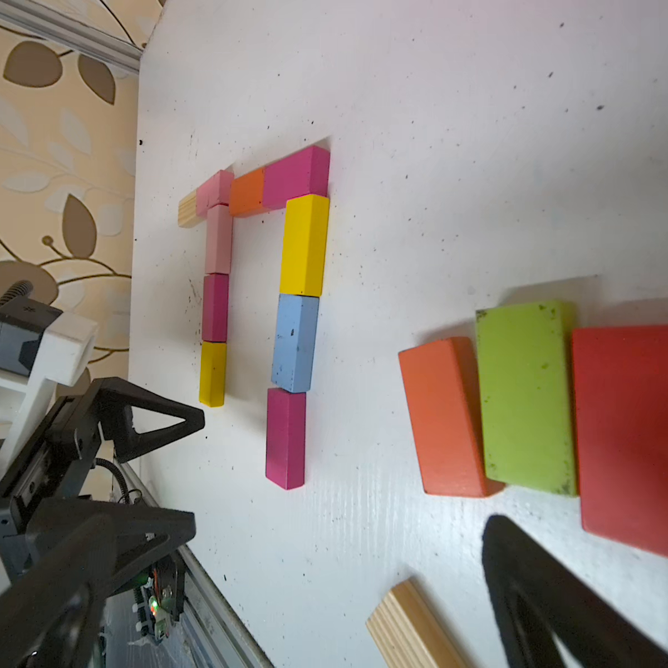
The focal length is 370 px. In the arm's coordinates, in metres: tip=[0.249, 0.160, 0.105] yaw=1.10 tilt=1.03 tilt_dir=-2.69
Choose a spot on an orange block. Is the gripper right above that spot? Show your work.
Orange block: at (442, 416)
Going straight down, the gripper lands at: (474, 478)
Offset right in the image ≈ -0.012 m
Offset up in the image ≈ 0.021 m
Image right, in the arm's axes = (cos(yaw), sin(yaw)) = (cos(1.10), sin(1.10)) = (0.454, 0.891)
Image up, in the arm's axes = (-sin(yaw), cos(yaw)) = (-0.891, 0.454)
Move = offset right × image right + offset up × image up = -0.012 × (0.454, 0.891) + 0.021 × (-0.891, 0.454) = (-0.024, -0.001) m
New position = tip + move = (0.249, 0.160) + (-0.024, -0.001) = (0.225, 0.159) m
Distance to move = √((-0.024)² + (-0.001)²) = 0.024 m
Lined up (within 0.02 m)? 0.024 ≥ 0.02, so no
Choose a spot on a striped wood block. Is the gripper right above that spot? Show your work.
Striped wood block: at (409, 630)
Going straight down, the gripper lands at: (474, 478)
Offset right in the image ≈ -0.033 m
Offset up in the image ≈ -0.072 m
Image right, in the arm's axes = (cos(yaw), sin(yaw)) = (cos(1.10), sin(1.10)) = (0.454, 0.891)
Image up, in the arm's axes = (-sin(yaw), cos(yaw)) = (-0.891, 0.454)
Move = offset right × image right + offset up × image up = -0.033 × (0.454, 0.891) + (-0.072) × (-0.891, 0.454) = (0.049, -0.062) m
New position = tip + move = (0.249, 0.160) + (0.049, -0.062) = (0.298, 0.098) m
Distance to move = √(0.049² + (-0.062)²) = 0.079 m
Lined up (within 0.02 m)? 0.079 ≥ 0.02, so no
